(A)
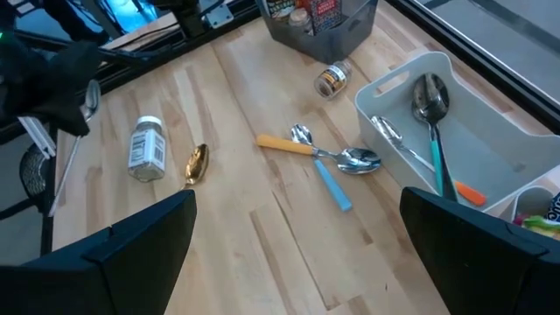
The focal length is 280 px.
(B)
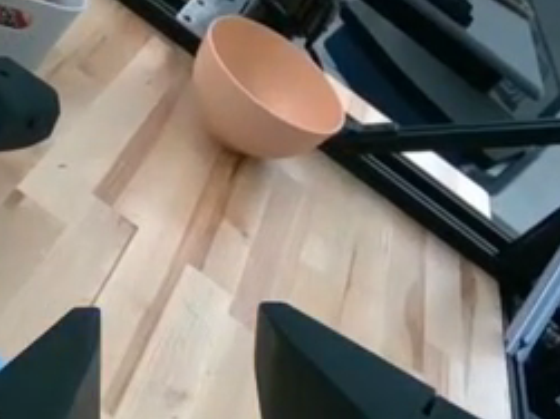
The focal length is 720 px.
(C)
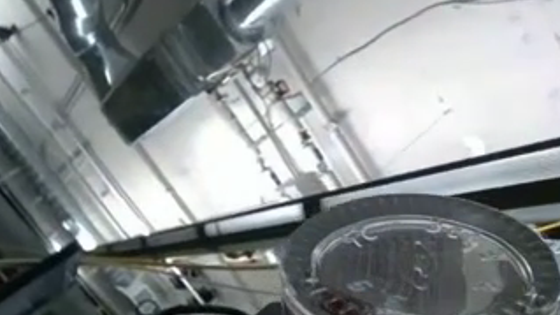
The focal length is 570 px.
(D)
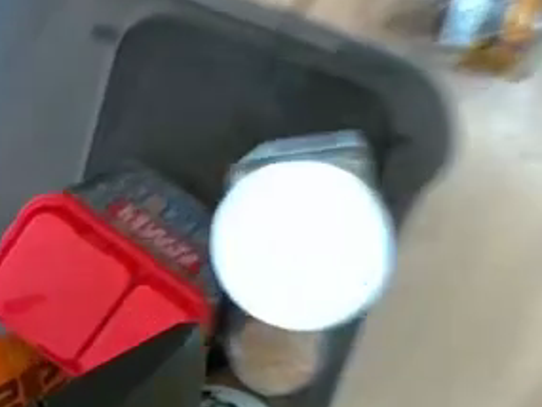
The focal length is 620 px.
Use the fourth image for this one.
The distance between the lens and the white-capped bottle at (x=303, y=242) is 155 mm.
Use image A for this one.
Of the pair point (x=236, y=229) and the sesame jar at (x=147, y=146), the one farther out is the sesame jar at (x=147, y=146).
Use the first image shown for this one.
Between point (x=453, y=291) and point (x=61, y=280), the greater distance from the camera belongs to point (x=453, y=291).
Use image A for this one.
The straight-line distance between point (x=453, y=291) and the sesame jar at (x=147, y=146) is 466 mm.
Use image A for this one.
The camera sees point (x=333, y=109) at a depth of 460 mm.
